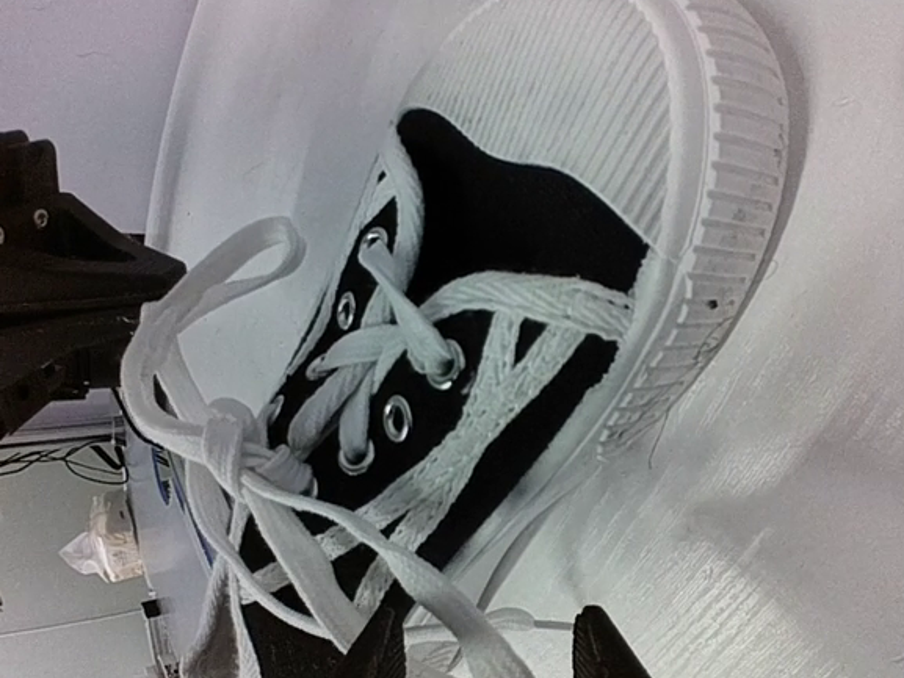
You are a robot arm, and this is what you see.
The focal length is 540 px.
Projected onto the approach axis, the distance from the fingertips to the shoe near (549, 268) comes to 1.8 centimetres.
The side-to-side move that centers the gripper on the shoe near (549, 268) is 0.7 centimetres right.
To point right at the shoe near (549, 268), the image-frame shift for the gripper is up.
